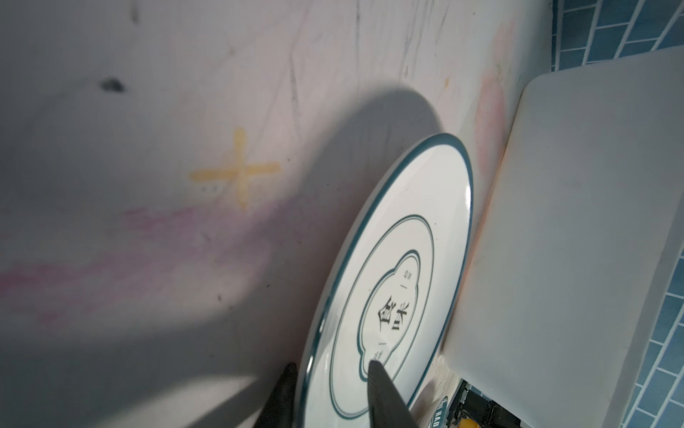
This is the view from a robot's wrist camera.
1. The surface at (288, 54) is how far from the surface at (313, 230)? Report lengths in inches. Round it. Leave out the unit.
2
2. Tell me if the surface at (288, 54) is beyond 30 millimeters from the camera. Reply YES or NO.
YES
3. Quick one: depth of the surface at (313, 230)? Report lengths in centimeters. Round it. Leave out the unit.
9
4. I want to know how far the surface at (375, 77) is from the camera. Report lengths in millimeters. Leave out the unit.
92
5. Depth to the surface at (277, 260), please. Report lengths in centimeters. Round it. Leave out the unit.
8
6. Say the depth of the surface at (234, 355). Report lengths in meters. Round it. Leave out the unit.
0.07
